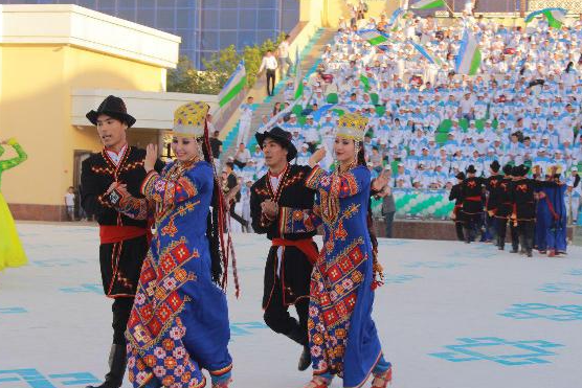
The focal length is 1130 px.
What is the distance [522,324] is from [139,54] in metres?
26.2

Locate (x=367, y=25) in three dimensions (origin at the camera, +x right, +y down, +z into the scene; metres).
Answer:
(2.66, -5.82, 39.07)

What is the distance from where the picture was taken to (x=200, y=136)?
6309 millimetres

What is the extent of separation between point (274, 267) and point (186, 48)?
60.2 m

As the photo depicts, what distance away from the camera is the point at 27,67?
102ft

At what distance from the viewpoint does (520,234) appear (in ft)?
66.8

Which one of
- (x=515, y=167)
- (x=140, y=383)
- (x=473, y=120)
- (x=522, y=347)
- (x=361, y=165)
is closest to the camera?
(x=140, y=383)

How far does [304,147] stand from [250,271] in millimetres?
12570

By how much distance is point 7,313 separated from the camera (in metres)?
10.1

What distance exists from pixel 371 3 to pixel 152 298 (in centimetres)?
3788

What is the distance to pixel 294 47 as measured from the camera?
129 feet

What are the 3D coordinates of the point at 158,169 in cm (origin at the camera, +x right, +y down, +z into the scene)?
(-75, -14, 644)

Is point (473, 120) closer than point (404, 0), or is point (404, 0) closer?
point (473, 120)

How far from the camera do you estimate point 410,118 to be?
29164 millimetres

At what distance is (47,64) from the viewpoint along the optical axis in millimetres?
31168

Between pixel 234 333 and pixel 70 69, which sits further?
pixel 70 69

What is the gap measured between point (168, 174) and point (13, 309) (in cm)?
471

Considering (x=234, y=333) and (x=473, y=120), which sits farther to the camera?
(x=473, y=120)

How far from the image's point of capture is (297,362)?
797 centimetres

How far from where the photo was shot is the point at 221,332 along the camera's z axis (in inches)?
242

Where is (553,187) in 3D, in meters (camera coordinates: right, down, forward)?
(4.60, -0.11, 19.85)

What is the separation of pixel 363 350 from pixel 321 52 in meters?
32.7

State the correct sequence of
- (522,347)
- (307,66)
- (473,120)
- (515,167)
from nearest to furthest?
1. (522,347)
2. (515,167)
3. (473,120)
4. (307,66)
